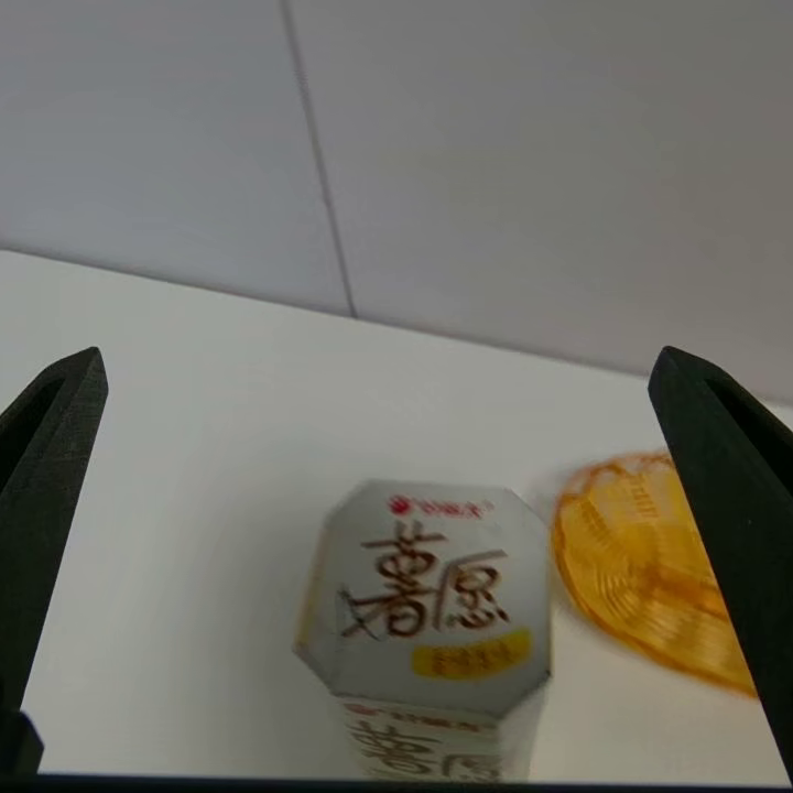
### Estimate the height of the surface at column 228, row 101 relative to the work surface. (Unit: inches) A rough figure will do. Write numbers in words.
Seven inches.

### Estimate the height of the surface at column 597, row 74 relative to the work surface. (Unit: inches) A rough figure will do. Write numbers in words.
Eight inches.

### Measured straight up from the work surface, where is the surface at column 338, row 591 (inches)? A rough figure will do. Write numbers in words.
Eight inches.

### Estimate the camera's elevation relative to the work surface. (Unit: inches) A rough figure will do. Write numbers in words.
Fifteen inches.

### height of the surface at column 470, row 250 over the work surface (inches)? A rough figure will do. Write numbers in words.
Three inches.

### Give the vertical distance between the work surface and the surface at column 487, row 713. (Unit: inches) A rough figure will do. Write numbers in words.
Eight inches.

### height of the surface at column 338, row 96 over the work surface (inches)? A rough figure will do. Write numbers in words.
Seven inches.

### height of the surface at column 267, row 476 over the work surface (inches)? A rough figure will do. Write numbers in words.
Zero inches.

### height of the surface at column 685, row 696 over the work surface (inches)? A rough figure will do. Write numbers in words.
Zero inches.

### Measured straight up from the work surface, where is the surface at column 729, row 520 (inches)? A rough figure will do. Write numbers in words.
Eleven inches.

